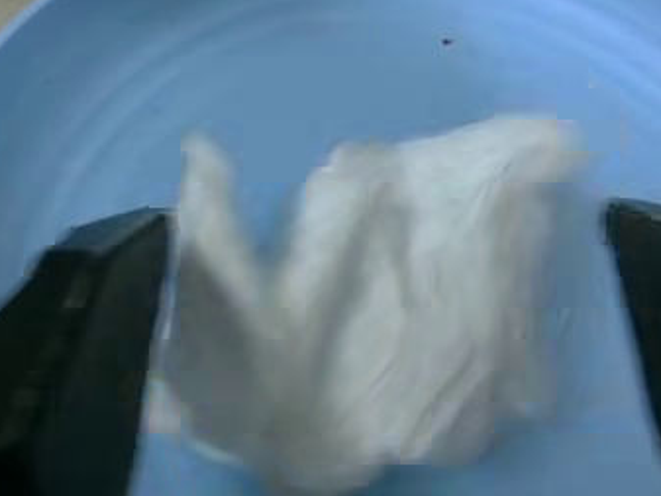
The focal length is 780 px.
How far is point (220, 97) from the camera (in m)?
0.153
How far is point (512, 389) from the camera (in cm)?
12.0
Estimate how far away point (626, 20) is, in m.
0.161
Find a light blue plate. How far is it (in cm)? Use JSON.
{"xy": [326, 14], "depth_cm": 16.2}
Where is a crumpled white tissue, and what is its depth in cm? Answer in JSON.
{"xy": [365, 308], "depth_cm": 11.1}
